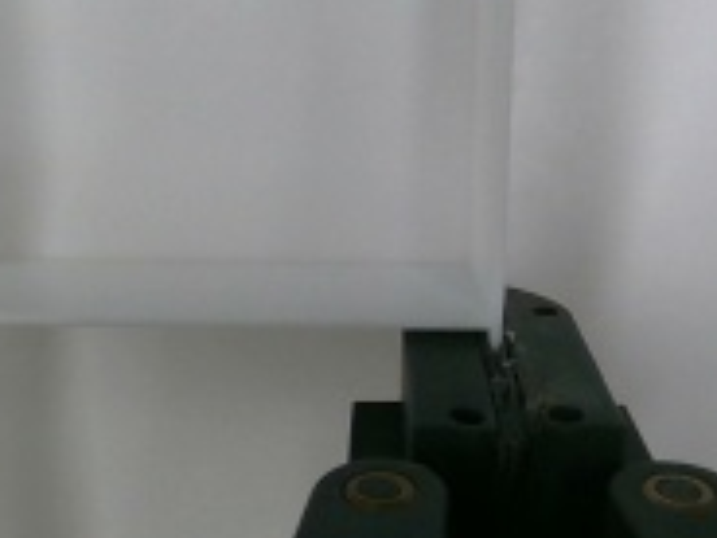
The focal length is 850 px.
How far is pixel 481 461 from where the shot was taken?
8.0cm

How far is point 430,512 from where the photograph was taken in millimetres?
69

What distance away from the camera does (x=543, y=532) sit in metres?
0.08

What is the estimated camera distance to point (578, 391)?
85 millimetres

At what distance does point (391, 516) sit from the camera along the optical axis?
69 mm

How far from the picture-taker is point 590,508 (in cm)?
7.9

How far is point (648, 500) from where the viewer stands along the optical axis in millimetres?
70
